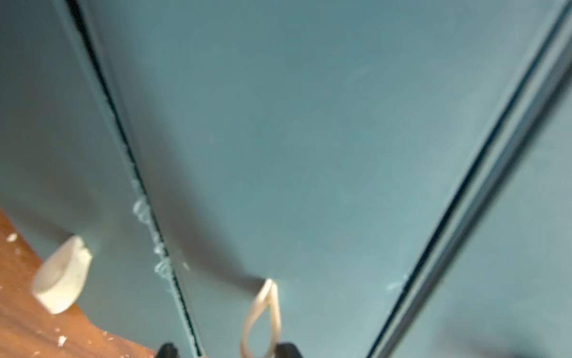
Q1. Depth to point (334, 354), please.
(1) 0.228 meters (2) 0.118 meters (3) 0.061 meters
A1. (2) 0.118 meters

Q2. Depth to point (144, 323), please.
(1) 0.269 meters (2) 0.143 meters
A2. (2) 0.143 meters

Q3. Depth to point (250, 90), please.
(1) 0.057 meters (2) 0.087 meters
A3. (1) 0.057 meters

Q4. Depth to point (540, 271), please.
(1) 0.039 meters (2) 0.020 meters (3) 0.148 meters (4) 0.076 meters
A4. (4) 0.076 meters

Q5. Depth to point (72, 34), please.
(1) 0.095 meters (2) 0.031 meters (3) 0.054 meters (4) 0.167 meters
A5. (3) 0.054 meters

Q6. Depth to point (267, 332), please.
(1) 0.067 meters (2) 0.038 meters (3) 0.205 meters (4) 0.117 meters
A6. (4) 0.117 meters

